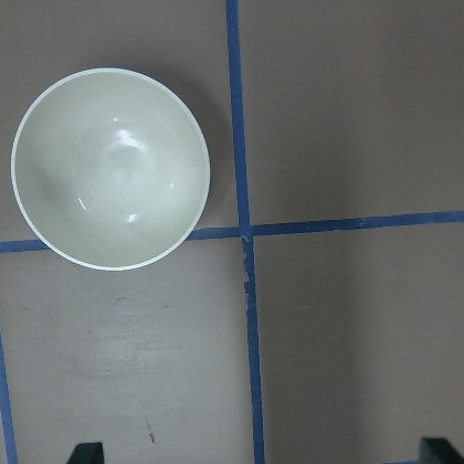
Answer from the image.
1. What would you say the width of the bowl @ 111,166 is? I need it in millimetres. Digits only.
153
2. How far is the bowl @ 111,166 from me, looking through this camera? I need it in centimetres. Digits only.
45.5
